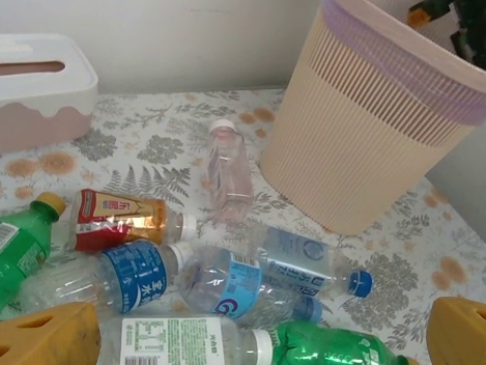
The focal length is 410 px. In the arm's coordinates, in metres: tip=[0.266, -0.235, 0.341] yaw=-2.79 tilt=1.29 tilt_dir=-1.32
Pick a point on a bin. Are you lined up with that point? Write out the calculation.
Bin: at (383, 127)
Going straight down, the gripper lands: below the image
Error right in the image ~ 0.195 m
Error up in the image ~ 0.327 m
Image right, in the arm's axes = (cos(yaw), sin(yaw)) = (cos(-2.79), sin(-2.79)) = (-0.939, -0.344)
Image up, in the arm's axes = (-sin(yaw), cos(yaw)) = (0.344, -0.939)
Move = error right * image right + error up * image up = 0.195 * (-0.939, -0.344) + 0.327 * (0.344, -0.939) = (-0.071, -0.374) m
Target = tip + move = (0.266, -0.235) + (-0.071, -0.374) = (0.195, -0.609) m
Length of the move = sqrt((-0.071)**2 + (-0.374)**2) = 0.381 m
Lined up (within 0.02 m)? 0.381 >= 0.02, so no
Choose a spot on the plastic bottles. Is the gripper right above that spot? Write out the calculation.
Plastic bottles: at (239, 282)
Going straight down, the gripper lands: below the image
Error right in the image ~ 0.069 m
Error up in the image ~ 0.175 m
Image right, in the arm's axes = (cos(yaw), sin(yaw)) = (cos(-2.79), sin(-2.79)) = (-0.939, -0.344)
Image up, in the arm's axes = (-sin(yaw), cos(yaw)) = (0.344, -0.939)
Move = error right * image right + error up * image up = 0.069 * (-0.939, -0.344) + 0.175 * (0.344, -0.939) = (-0.005, -0.188) m
Target = tip + move = (0.266, -0.235) + (-0.005, -0.188) = (0.261, -0.423) m
Length of the move = sqrt((-0.005)**2 + (-0.188)**2) = 0.188 m
Lined up (within 0.02 m)? 0.188 >= 0.02, so no
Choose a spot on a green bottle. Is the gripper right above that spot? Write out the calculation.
Green bottle: at (337, 360)
Going straight down, the gripper lands: below the image
Error right in the image ~ 0.177 m
Error up in the image ~ 0.122 m
Image right, in the arm's axes = (cos(yaw), sin(yaw)) = (cos(-2.79), sin(-2.79)) = (-0.939, -0.344)
Image up, in the arm's axes = (-sin(yaw), cos(yaw)) = (0.344, -0.939)
Move = error right * image right + error up * image up = 0.177 * (-0.939, -0.344) + 0.122 * (0.344, -0.939) = (-0.124, -0.175) m
Target = tip + move = (0.266, -0.235) + (-0.124, -0.175) = (0.142, -0.410) m
Length of the move = sqrt((-0.124)**2 + (-0.175)**2) = 0.214 m
Lined up (within 0.02 m)? 0.214 >= 0.02, so no
